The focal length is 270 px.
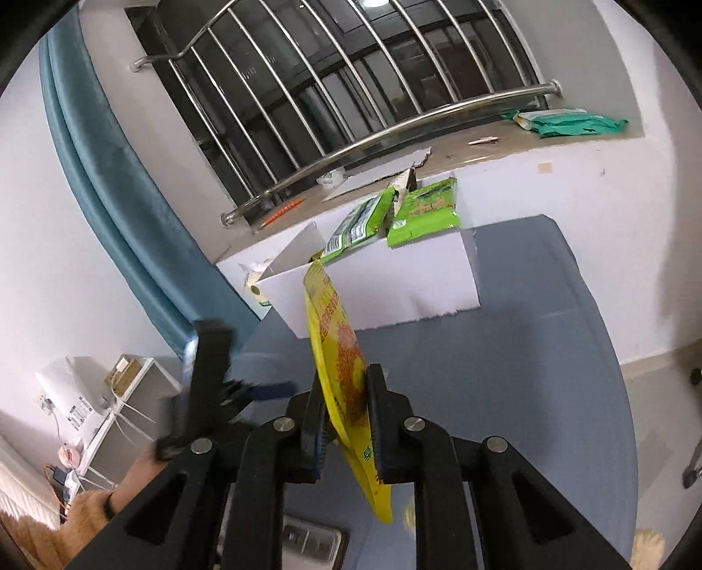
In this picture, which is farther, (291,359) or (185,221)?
(185,221)

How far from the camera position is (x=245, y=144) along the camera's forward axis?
0.943 m

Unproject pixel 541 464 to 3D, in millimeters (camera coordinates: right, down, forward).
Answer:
(147, 122, 135)

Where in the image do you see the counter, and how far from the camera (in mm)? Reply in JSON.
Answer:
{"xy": [527, 351], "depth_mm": 217}

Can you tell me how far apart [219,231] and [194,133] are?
1.476 feet

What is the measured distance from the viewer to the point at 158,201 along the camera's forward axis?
596mm

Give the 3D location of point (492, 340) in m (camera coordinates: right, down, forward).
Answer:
(0.153, 0.039, 0.250)

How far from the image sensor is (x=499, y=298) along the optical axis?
28.6cm

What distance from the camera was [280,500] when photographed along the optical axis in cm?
4.8

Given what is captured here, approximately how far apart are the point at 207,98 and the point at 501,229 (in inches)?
48.30

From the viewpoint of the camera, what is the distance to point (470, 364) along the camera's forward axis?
0.244m

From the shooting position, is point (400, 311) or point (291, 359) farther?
point (291, 359)

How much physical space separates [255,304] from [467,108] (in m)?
0.909

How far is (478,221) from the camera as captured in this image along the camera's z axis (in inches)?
17.03

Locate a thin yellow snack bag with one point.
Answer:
(336, 351)

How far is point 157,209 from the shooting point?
59.6cm

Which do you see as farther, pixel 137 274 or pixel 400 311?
pixel 137 274

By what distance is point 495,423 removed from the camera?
0.184 metres

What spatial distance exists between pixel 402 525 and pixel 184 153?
1.127 meters
